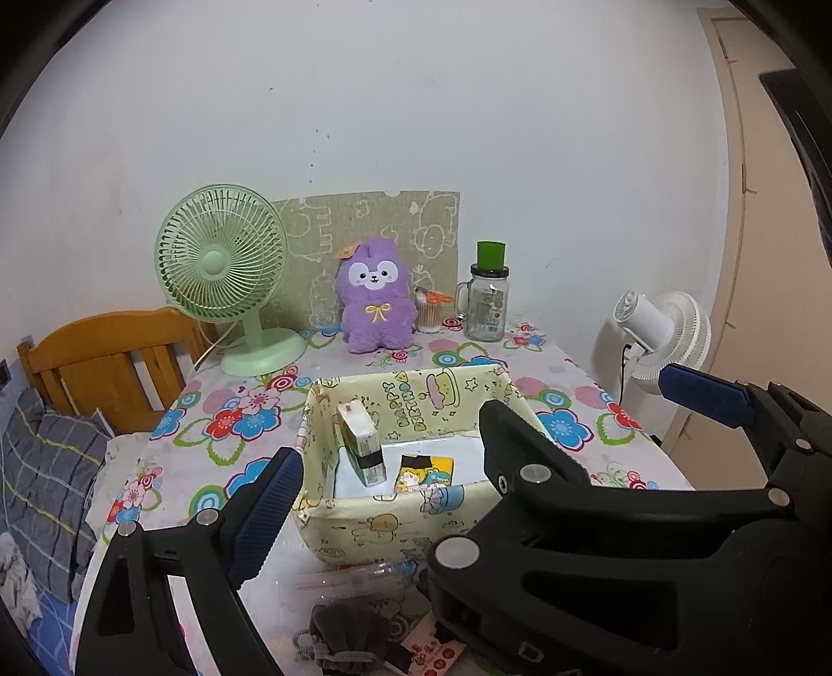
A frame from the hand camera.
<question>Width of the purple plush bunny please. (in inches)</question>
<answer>Roughly 4.9 inches.</answer>
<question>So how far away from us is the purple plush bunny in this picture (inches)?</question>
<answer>Roughly 21.9 inches.</answer>
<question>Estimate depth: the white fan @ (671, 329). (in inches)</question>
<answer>Roughly 24.4 inches.</answer>
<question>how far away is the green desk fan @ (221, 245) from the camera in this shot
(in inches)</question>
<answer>Roughly 14.1 inches.</answer>
